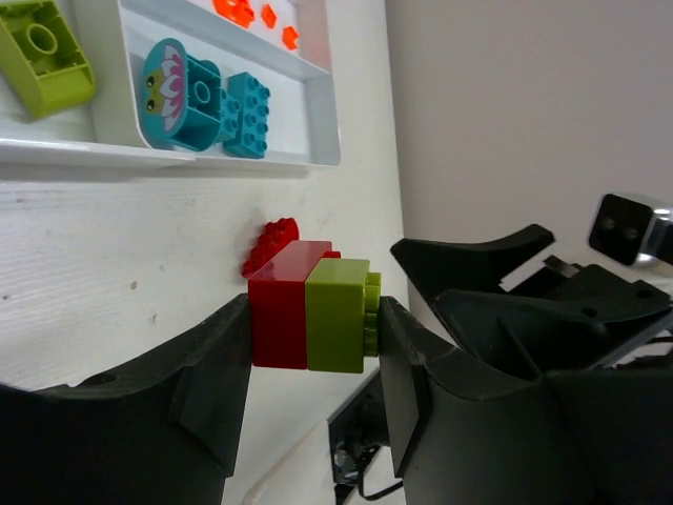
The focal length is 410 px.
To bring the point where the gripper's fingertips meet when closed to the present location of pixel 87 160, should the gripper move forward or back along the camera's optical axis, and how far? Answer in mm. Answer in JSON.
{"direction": "forward", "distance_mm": 69}

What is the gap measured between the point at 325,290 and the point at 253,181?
10.44 inches

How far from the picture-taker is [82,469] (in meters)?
0.05

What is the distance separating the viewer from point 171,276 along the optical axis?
0.949 ft

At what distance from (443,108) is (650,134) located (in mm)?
320

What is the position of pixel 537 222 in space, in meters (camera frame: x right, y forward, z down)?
(0.341, 0.699, -0.061)

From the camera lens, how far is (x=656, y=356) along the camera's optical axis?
26.0 cm

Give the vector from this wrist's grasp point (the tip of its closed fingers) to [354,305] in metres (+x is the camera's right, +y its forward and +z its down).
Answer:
(0.011, -0.018, -0.001)

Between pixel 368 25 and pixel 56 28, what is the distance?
0.54 m

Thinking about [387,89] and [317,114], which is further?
[387,89]

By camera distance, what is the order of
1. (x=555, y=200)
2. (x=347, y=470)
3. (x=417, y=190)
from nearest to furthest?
(x=347, y=470)
(x=555, y=200)
(x=417, y=190)

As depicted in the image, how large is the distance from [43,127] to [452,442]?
25.0 cm

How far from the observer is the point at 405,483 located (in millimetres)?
96

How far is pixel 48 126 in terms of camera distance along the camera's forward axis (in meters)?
0.22

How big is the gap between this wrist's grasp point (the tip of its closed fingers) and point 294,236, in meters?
0.23

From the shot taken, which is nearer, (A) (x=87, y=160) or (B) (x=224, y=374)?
(B) (x=224, y=374)

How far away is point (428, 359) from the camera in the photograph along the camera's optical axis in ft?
0.29

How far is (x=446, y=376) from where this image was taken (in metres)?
0.08

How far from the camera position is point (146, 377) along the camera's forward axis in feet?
0.25

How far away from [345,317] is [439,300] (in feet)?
0.27

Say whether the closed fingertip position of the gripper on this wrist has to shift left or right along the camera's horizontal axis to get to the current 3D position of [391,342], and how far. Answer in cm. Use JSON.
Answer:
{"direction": "right", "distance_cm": 2.0}

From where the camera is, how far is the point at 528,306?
0.21 metres

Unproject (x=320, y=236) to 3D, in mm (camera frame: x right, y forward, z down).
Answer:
(-21, 481, -26)

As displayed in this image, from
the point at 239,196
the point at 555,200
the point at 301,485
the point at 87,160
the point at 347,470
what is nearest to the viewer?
the point at 87,160

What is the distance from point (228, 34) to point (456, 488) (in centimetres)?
34.6

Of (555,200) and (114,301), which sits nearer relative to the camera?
(114,301)

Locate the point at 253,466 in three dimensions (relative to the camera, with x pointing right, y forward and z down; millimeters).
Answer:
(-75, 362, 184)
